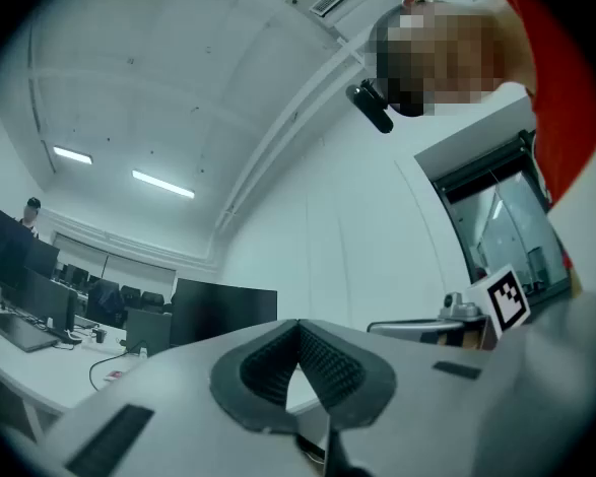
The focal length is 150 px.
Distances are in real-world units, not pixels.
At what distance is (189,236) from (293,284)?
374.0 cm

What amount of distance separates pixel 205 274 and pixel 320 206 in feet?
12.717

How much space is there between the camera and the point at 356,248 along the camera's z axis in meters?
0.913

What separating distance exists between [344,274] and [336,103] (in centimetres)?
198.5

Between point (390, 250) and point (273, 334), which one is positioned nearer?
point (273, 334)

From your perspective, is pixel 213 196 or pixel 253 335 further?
pixel 213 196

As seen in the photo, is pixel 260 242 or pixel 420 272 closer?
pixel 420 272

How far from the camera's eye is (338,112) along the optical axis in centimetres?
149.9

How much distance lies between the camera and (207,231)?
382.1 centimetres

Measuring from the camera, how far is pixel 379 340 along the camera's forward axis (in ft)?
0.221

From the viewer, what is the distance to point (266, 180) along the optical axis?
8.525 ft

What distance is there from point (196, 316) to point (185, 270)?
3764mm

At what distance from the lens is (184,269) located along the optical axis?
136.53 inches

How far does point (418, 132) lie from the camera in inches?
28.30

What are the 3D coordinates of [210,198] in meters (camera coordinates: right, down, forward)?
(-2.045, -0.953, 3.232)

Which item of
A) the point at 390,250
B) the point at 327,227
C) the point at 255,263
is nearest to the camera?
the point at 390,250

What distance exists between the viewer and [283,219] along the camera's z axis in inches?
68.40

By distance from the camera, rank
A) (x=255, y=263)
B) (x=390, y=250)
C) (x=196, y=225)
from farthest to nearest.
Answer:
(x=196, y=225) → (x=255, y=263) → (x=390, y=250)

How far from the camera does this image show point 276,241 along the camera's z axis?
172.9 cm

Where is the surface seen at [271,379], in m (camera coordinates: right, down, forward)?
(-0.014, 0.080, 0.067)

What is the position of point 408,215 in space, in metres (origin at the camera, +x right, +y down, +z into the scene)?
(0.584, -0.122, 0.709)

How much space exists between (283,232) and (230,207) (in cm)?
190.0

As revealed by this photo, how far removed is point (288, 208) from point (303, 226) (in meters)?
0.423
